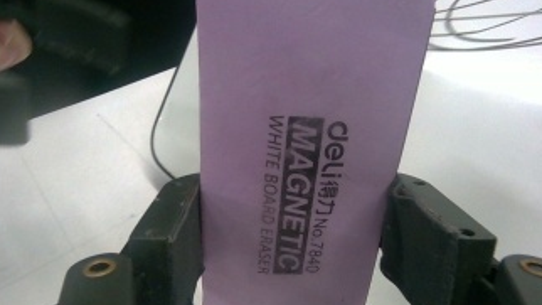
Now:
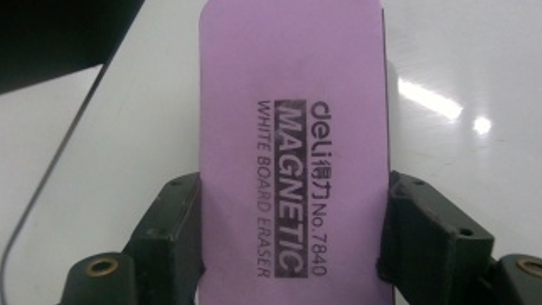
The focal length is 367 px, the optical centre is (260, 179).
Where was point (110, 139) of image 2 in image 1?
hidden
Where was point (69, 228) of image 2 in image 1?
[193, 97]
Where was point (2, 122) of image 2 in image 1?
[144, 95]
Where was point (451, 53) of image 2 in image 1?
out of view
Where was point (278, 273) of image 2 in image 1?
moved
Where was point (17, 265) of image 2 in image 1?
[165, 131]
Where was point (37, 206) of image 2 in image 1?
[175, 94]
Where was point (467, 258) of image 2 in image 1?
on the gripper
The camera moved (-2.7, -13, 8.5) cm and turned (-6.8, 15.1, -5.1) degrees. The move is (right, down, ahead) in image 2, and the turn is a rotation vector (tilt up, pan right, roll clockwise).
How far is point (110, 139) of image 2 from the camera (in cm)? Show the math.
In image 1: hidden, so can't triangulate
Depth ≈ 16.8 cm
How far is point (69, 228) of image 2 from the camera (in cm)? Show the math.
In image 1: (193, 97)
Lens distortion: small
With the camera's turn undone = (193, 97) rotated by (6.8, -15.1, 5.1) degrees = (92, 29)
Disparity in y = 29 - 228 = -199 px
Pixels from centre = 29 - 179 = -150 px
Depth = (focal length · move down - pixels from centre · move ahead) / disparity = (367 · (-13) - (-150) · 8.5) / (-199) = (-4771 - (-1275)) / (-199) = -3496 / (-199) = 17.6 cm
